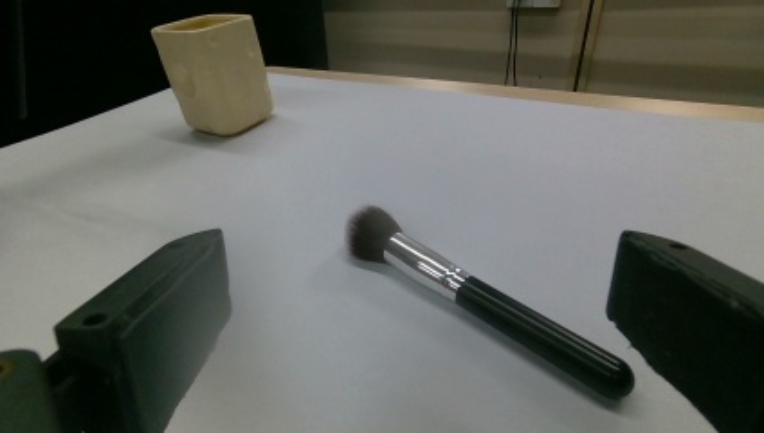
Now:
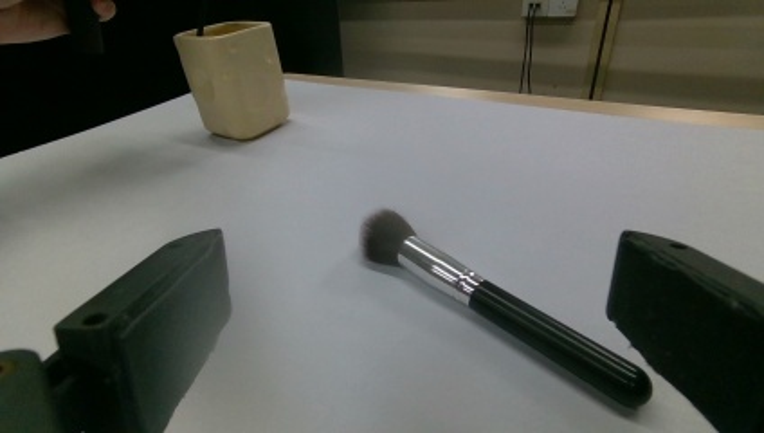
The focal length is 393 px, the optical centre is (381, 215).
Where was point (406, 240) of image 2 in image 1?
[392, 237]
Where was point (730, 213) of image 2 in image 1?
[710, 204]
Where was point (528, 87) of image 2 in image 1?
[514, 79]
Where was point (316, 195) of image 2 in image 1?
[301, 192]
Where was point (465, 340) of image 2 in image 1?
[452, 336]
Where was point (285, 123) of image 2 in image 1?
[269, 118]
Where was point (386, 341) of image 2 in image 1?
[373, 339]
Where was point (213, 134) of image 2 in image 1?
[195, 130]
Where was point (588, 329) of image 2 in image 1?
[573, 323]
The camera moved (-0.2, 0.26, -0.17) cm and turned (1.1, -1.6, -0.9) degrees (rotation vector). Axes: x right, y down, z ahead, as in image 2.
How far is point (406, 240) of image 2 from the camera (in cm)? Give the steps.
Match in image 1: (392, 237)
Lens distortion: small
Without the rotation = (392, 237) rotated by (-1.1, 1.6, 0.9) degrees = (403, 245)
Disparity in y = 245 − 240 = 5 px, too small to triangulate
Depth by eye ≈ 22.7 cm
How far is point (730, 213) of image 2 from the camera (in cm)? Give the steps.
Match in image 1: (710, 204)
Lens distortion: small
Without the rotation = (710, 204) rotated by (-1.1, 1.6, 0.9) degrees = (729, 217)
Disparity in y = 217 − 213 = 4 px, too small to triangulate
Depth by eye ≈ 24.9 cm
